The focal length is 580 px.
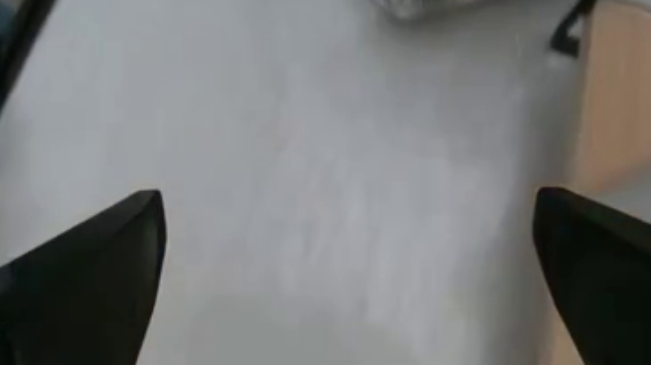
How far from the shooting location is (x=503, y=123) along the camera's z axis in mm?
302

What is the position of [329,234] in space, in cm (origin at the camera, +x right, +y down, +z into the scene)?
(0.1, 2.4, 28.3)

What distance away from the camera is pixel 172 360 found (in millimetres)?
266

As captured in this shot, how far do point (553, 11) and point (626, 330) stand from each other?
0.271 m

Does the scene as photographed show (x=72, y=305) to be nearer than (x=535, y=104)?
Yes

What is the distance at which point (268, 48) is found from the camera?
1.007 ft

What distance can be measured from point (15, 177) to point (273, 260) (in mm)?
137

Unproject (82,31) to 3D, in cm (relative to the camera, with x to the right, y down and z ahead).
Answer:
(-13.4, -8.3, 30.5)

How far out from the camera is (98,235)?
0.275ft

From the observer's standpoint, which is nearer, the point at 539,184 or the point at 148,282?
the point at 148,282

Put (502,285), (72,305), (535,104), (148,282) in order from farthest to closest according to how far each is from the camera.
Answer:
(535,104)
(502,285)
(148,282)
(72,305)

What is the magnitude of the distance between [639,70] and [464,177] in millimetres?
92

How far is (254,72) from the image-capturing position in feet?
0.995

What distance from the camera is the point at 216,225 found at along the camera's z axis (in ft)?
0.925

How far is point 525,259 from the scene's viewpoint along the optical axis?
0.284 metres

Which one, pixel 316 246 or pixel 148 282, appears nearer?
pixel 148 282

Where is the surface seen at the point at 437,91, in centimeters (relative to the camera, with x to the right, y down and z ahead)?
(5.9, -4.8, 30.5)

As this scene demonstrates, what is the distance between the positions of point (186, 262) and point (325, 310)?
0.070 metres

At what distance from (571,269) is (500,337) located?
0.606ft

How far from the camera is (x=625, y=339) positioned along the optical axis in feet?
0.295

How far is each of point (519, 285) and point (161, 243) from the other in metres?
0.219

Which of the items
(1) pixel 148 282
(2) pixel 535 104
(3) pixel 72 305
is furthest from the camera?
(2) pixel 535 104

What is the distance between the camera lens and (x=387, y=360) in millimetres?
270
